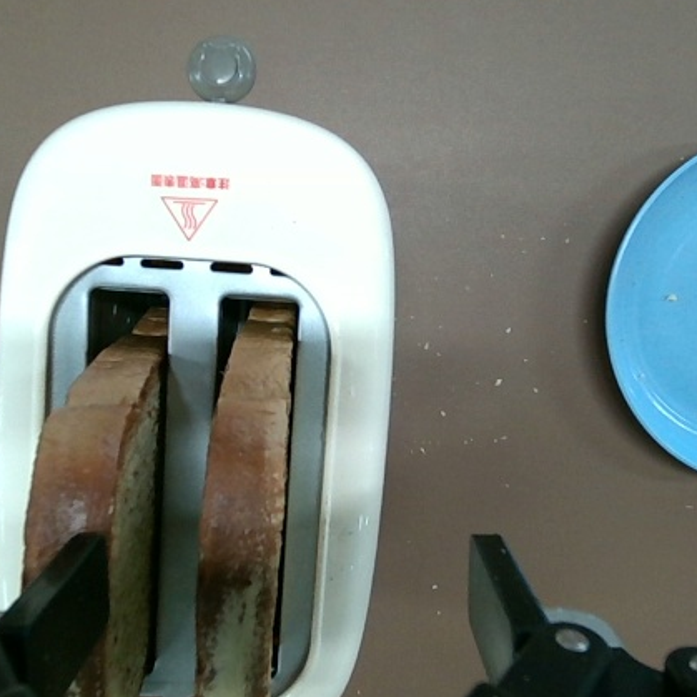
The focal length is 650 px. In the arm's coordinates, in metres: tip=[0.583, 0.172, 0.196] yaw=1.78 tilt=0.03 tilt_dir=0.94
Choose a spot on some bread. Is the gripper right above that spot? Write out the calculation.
Bread: at (245, 499)
Where the gripper would land: (290, 551)
Error right in the picture ≈ -0.009 m
Error up in the picture ≈ 0.021 m
Picture right, in the arm's axes = (cos(yaw), sin(yaw)) = (cos(1.78), sin(1.78)) = (-0.208, 0.978)
Picture up, in the arm's axes = (-sin(yaw), cos(yaw)) = (-0.978, -0.208)
Move = error right × picture right + error up × picture up = -0.009 × (-0.208, 0.978) + 0.021 × (-0.978, -0.208) = (-0.019, -0.013) m
Goal = tip + move = (0.583, 0.172) + (-0.019, -0.013) = (0.564, 0.159) m
Distance to move = √((-0.019)² + (-0.013)²) = 0.023 m
Lined up (within 0.02 m)? 0.023 ≥ 0.02, so no
